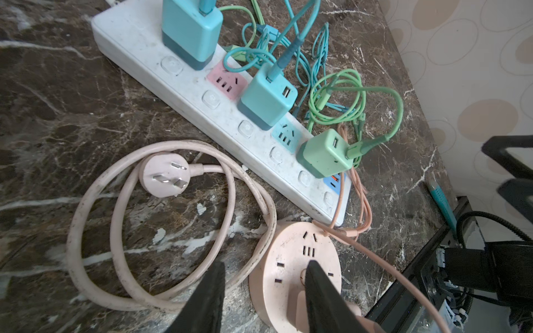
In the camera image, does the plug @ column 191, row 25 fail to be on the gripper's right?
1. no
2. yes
2. yes
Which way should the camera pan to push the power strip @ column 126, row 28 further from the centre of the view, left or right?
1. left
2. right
2. right
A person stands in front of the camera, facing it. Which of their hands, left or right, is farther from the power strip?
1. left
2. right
1. left
